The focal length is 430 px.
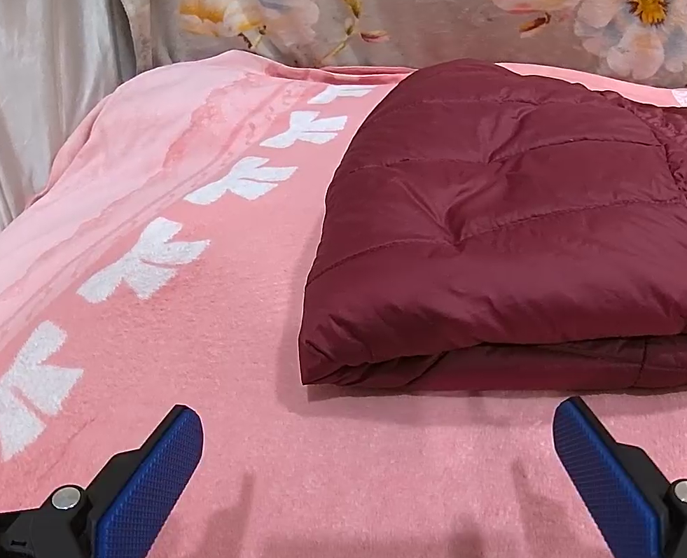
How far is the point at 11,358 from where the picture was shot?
0.791ft

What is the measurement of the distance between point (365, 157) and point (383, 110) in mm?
60

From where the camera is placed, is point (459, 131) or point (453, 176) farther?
point (459, 131)

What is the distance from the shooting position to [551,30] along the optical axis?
0.526 m

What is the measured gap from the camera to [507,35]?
55.6 centimetres

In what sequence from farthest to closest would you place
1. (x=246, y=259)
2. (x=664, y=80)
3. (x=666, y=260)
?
(x=664, y=80)
(x=246, y=259)
(x=666, y=260)

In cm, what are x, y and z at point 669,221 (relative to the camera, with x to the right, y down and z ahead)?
(13.2, -2.4, 13.9)

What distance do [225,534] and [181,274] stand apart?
0.198m

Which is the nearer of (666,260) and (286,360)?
(666,260)

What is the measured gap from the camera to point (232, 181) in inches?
17.12

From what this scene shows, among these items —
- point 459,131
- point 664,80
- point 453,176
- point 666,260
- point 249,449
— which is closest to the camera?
point 666,260

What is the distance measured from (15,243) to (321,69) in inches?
21.78

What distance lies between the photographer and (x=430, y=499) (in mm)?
142

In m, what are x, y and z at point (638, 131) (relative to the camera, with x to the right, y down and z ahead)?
(0.160, -0.082, 0.186)

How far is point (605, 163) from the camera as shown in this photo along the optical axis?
0.169m

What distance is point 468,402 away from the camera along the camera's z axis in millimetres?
174

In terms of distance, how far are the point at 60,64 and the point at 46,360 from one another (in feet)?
1.896

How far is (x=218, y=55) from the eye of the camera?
700mm

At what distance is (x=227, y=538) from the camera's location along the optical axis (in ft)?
0.454

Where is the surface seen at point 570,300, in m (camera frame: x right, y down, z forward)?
(0.079, 0.008, 0.135)

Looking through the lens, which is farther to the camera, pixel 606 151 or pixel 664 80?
pixel 664 80

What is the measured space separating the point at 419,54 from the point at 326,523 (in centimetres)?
68.2

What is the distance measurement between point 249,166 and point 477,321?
378 mm
